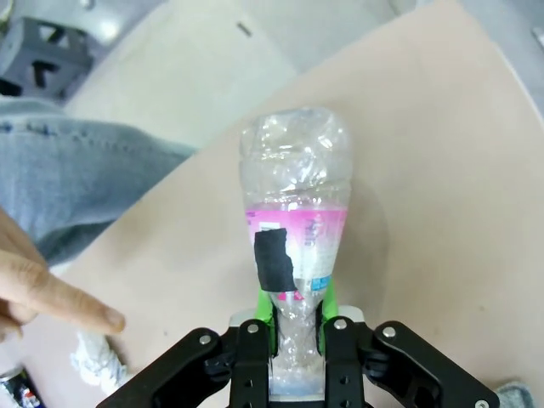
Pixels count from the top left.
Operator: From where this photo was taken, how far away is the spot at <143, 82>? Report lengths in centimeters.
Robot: 128.6 cm
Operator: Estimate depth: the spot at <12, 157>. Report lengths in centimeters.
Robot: 28.3 cm
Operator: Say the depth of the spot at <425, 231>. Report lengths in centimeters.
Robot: 16.5 cm
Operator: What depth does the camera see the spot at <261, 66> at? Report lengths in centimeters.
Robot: 111.8 cm
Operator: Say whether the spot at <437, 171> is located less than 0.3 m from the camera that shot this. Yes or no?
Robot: Yes
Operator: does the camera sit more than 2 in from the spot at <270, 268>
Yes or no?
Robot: Yes
